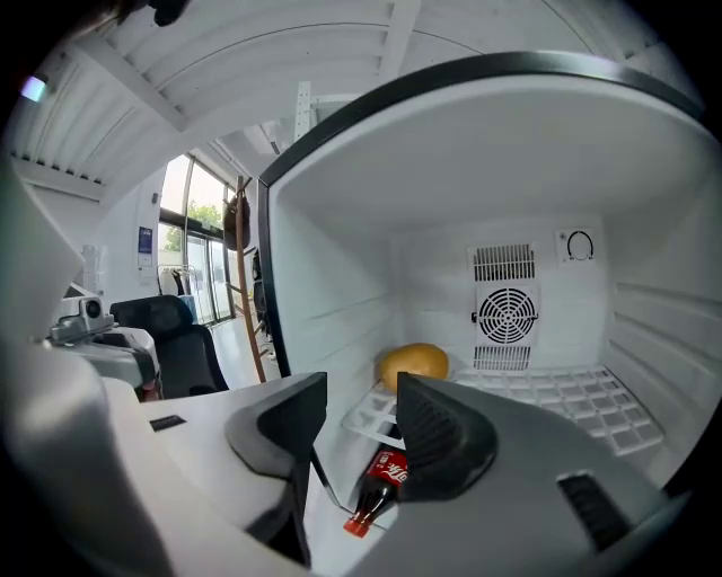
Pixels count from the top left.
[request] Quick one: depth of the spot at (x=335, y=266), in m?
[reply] 0.167 m
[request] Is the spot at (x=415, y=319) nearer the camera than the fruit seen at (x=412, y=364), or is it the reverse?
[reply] the fruit seen at (x=412, y=364)
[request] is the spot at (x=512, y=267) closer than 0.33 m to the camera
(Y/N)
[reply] Y
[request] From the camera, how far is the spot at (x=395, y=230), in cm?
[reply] 24.4 cm
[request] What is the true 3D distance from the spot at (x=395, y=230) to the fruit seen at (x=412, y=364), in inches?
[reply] 7.3 in
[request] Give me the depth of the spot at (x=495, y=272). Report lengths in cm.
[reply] 20.2 cm
